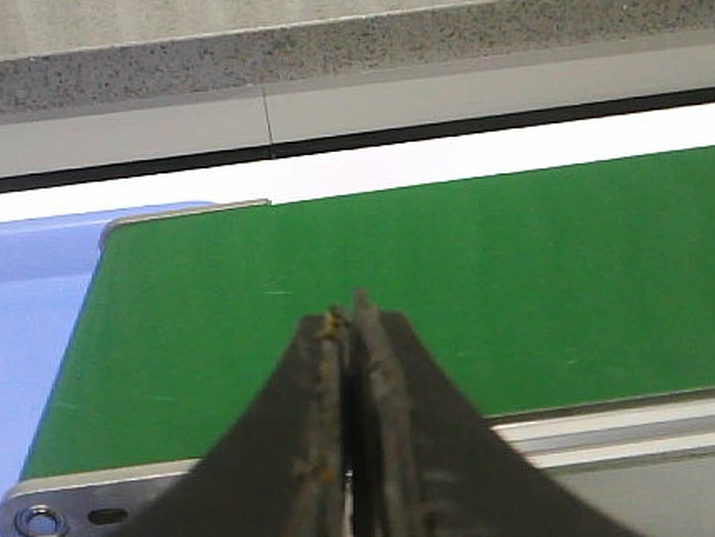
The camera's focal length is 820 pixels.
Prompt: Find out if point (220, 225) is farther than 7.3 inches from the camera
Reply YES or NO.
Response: YES

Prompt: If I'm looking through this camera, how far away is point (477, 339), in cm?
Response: 29 centimeters

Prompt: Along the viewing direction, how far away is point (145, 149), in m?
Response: 0.56 meters

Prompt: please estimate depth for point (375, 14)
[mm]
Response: 515 millimeters

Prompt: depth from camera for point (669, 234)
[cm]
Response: 32 centimeters

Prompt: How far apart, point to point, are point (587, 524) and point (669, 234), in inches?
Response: 11 inches

